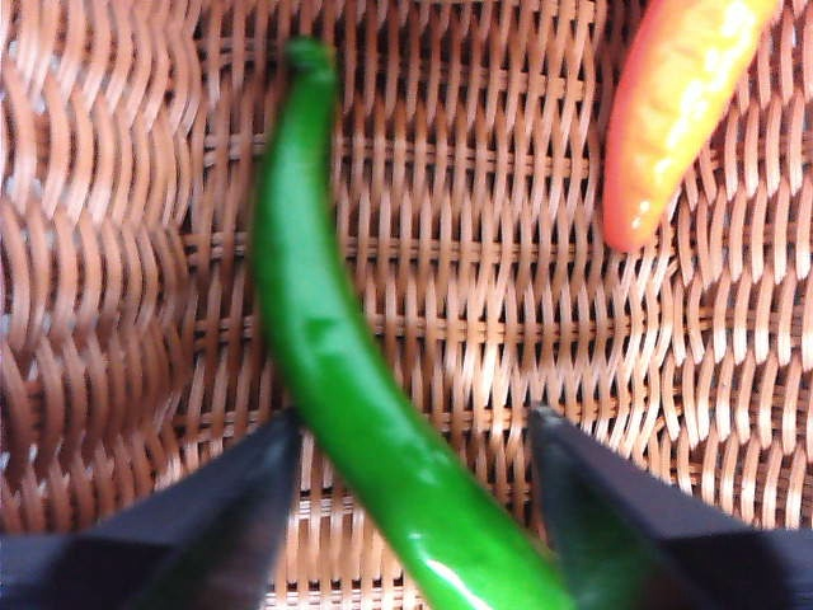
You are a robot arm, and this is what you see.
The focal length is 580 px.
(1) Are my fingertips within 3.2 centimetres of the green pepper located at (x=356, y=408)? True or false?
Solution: true
